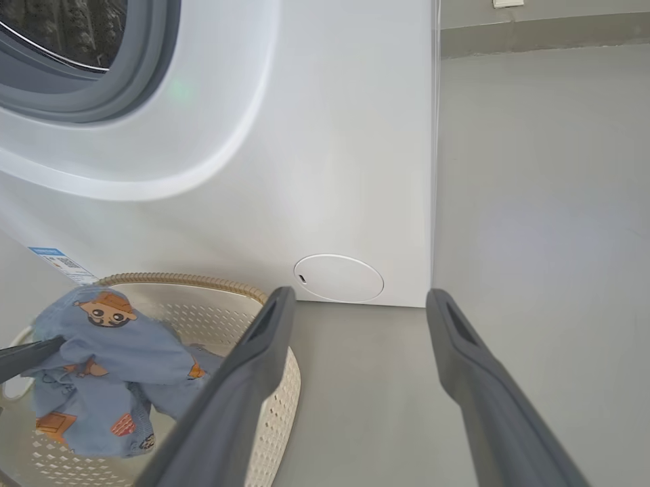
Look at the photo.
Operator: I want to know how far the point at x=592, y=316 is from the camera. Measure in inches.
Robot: 14.1 in, roughly.
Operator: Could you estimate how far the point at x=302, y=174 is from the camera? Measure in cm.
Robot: 26.8 cm, roughly.
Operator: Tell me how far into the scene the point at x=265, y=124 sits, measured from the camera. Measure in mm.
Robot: I'd estimate 237 mm.
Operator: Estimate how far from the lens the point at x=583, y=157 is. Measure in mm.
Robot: It's about 495 mm away.
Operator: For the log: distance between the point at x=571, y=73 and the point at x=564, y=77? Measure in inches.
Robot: Looks like 0.8 in.
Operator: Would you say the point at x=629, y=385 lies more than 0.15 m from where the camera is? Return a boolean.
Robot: true
